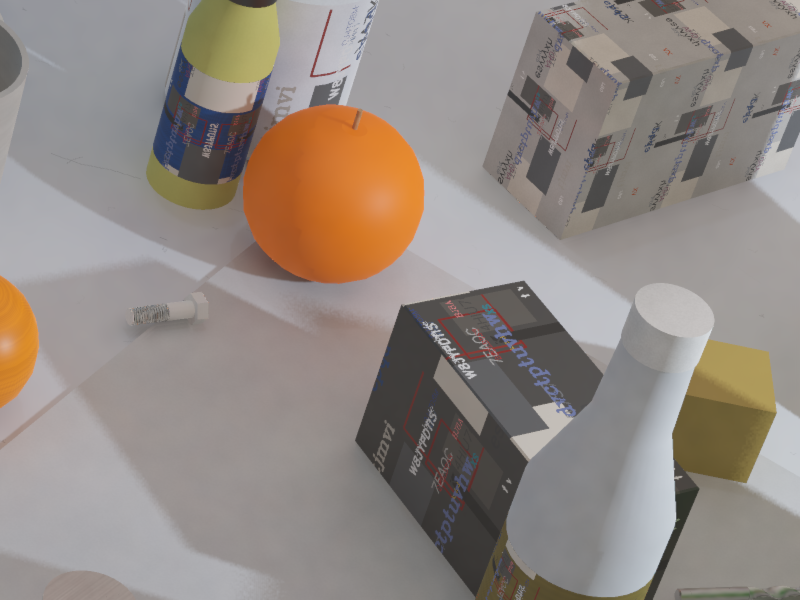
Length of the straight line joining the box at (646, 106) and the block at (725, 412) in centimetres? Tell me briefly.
Straight line: 18 cm.

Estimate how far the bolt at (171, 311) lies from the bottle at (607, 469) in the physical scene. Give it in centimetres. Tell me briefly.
Just about 32 cm.

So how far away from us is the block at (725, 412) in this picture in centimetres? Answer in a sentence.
The camera is 159 cm from the block at (725, 412).

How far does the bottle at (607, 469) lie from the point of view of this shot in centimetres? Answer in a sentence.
Its depth is about 133 cm.

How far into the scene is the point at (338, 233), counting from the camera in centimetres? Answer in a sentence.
The camera is 160 cm from the point at (338, 233).

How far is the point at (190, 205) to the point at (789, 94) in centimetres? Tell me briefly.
Approximately 31 cm.

